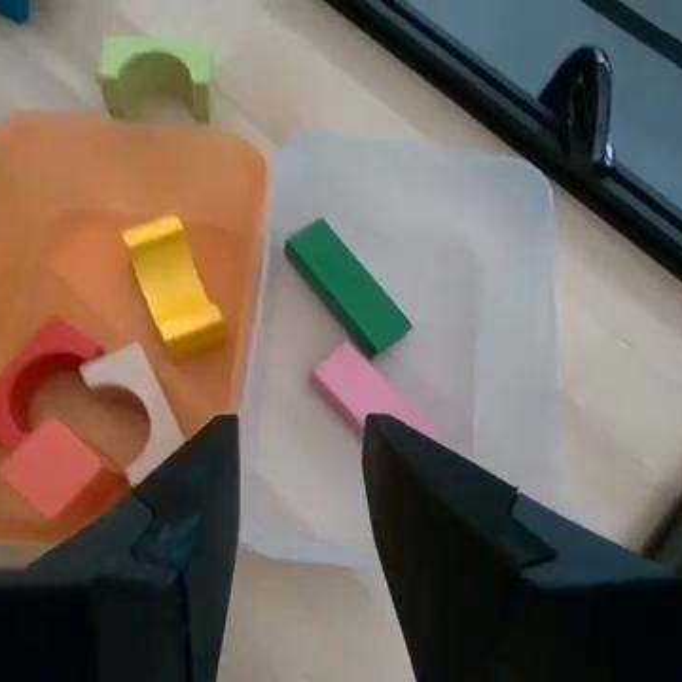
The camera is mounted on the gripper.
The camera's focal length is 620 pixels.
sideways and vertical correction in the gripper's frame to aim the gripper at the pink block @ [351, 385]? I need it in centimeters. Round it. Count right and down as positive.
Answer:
4, 7
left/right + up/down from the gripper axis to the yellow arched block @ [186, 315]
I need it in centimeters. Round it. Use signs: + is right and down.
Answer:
-4, 4
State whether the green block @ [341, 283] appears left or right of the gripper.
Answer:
right
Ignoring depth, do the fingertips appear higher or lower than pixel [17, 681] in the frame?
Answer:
Higher
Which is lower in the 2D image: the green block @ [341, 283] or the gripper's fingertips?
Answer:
The gripper's fingertips
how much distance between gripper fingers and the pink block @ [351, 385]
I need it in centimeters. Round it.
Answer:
20
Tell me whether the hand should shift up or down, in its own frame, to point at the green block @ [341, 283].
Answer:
down
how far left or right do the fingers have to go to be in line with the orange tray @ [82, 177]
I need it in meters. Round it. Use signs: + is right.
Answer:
-0.10
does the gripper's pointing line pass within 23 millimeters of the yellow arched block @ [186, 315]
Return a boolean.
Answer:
False
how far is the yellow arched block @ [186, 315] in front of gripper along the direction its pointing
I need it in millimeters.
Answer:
183
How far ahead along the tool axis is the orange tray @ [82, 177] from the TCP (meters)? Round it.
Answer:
0.23
